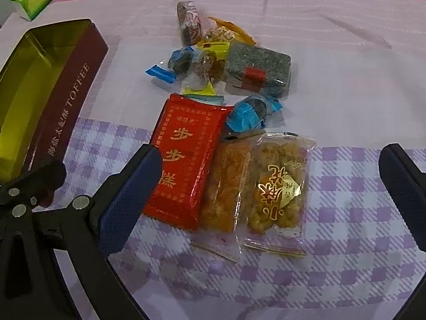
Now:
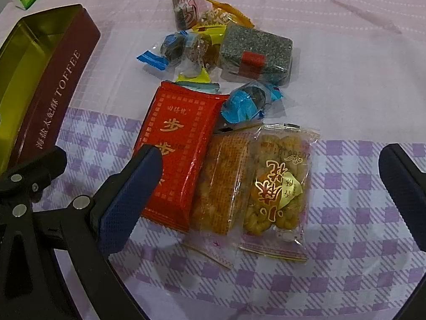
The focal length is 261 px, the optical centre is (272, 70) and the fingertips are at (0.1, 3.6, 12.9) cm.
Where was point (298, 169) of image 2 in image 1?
[297, 172]
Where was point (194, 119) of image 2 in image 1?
[201, 128]
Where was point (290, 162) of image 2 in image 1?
[289, 167]
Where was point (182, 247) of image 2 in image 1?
[191, 246]
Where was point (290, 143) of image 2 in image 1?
[289, 150]
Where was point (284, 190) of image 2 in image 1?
[284, 191]
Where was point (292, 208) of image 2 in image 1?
[291, 208]
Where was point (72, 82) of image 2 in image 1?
[82, 94]
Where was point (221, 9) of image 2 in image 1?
[225, 27]
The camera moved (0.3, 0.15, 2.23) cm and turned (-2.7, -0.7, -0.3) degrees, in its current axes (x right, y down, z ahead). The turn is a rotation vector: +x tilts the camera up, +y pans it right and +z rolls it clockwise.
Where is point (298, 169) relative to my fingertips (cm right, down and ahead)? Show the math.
Match in image 1: (297, 172)
Lens distortion: too large to triangulate
Depth by eye ≈ 18.0 cm
Right of the camera ≈ 1.9 cm
Down from the camera ≈ 7.2 cm
Offset = (right, down, depth) - fingertips = (1.9, 7.2, 18.0) - (0.1, 3.6, 12.9) = (1.8, 3.6, 5.1) cm
Would the fingertips close on that exact spot? no
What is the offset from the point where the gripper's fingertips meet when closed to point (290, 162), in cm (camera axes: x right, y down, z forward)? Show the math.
Match in image 1: (289, 167)
Lens distortion: too large to triangulate
Depth by eye ≈ 18.2 cm
Right of the camera ≈ 1.3 cm
Down from the camera ≈ 6.8 cm
Offset = (right, down, depth) - fingertips = (1.3, 6.8, 18.2) - (0.1, 3.6, 12.9) = (1.2, 3.2, 5.3) cm
Would the fingertips close on that exact spot? no
